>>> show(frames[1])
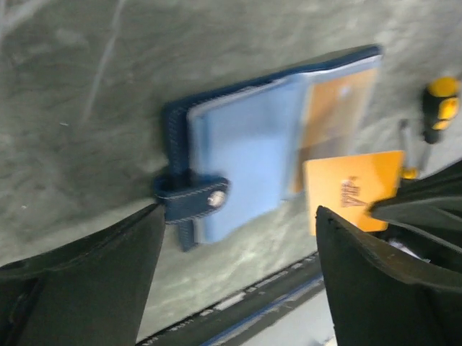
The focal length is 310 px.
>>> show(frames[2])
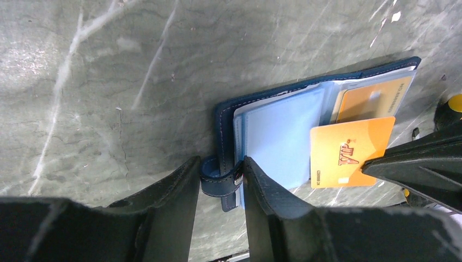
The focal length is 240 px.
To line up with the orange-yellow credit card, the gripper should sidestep right.
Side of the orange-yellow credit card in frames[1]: right.
